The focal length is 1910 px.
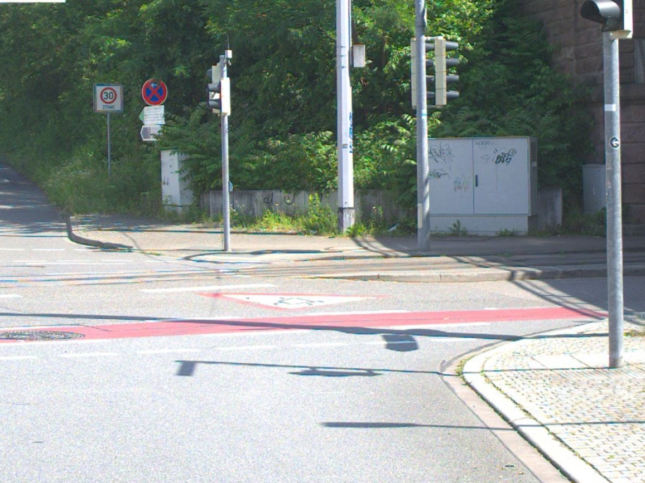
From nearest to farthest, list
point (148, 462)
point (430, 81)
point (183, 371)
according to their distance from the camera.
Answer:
1. point (148, 462)
2. point (183, 371)
3. point (430, 81)

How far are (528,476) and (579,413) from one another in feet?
7.23

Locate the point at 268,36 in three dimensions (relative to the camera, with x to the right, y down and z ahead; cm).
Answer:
(-107, -407, 3803)

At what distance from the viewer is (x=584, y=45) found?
3725 cm

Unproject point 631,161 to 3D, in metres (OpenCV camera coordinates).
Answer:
(5.57, -1.43, 34.65)

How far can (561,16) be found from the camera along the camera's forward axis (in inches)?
1524

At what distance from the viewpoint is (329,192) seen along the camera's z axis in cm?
3612

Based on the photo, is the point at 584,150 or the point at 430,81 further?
the point at 584,150

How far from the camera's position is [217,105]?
123 feet

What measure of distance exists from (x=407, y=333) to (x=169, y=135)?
21311 mm

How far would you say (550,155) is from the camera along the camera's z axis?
1341 inches

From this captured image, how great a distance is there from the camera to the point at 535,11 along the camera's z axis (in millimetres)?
40538

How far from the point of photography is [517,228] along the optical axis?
3417 cm

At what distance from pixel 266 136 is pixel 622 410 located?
27476 mm

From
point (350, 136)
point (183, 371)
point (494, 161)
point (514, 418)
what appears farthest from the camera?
point (350, 136)

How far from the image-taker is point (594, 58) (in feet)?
120

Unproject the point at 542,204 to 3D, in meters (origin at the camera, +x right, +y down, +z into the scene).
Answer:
(3.90, -0.66, 33.99)

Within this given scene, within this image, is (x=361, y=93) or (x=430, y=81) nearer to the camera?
(x=430, y=81)

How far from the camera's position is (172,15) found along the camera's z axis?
40150 millimetres

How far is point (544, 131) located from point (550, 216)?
324 cm

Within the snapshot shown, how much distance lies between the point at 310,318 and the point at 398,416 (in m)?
6.63

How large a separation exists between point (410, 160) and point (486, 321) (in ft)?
56.4
